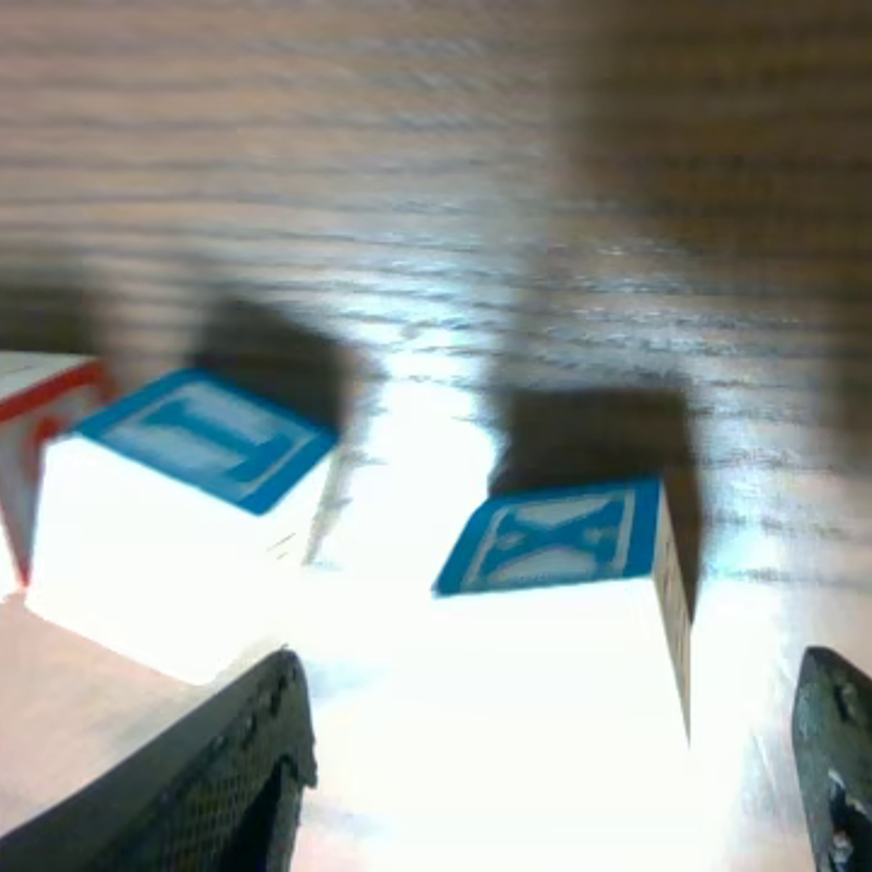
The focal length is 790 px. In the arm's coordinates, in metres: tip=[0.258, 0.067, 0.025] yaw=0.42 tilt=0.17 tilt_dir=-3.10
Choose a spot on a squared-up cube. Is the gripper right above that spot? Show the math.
Squared-up cube: pixel (185, 488)
Going straight down, the gripper lands at: (551, 670)
Gap right in the picture ~ -0.049 m
Gap up in the picture ~ 0.022 m
Picture right, in the arm's axes = (cos(yaw), sin(yaw)) = (cos(0.42), sin(0.42)) = (0.913, 0.408)
Picture up, in the arm's axes = (-sin(yaw), cos(yaw)) = (-0.408, 0.913)
Move = gap right * picture right + gap up * picture up = -0.049 * (0.913, 0.408) + 0.022 * (-0.408, 0.913) = (-0.054, 0.000) m
Target = tip + move = (0.258, 0.067) + (-0.054, 0.000) = (0.204, 0.067) m
Distance to move = sqrt((-0.054)**2 + 0.000**2) = 0.054 m
Lined up (within 0.02 m)? 0.054 >= 0.02, so no
